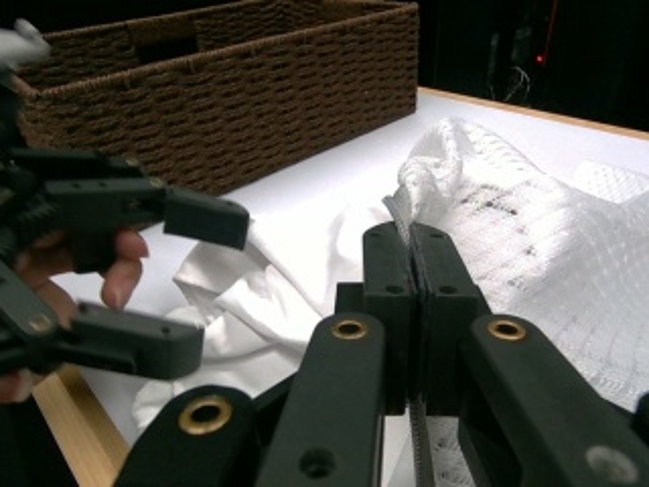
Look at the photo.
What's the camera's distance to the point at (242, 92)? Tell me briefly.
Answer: 0.383 m or so.
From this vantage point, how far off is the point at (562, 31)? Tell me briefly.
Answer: Around 1.564 m.
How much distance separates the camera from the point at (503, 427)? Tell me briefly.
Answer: About 0.056 m.
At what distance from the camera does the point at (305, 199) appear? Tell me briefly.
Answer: Roughly 0.392 m from the viewpoint.
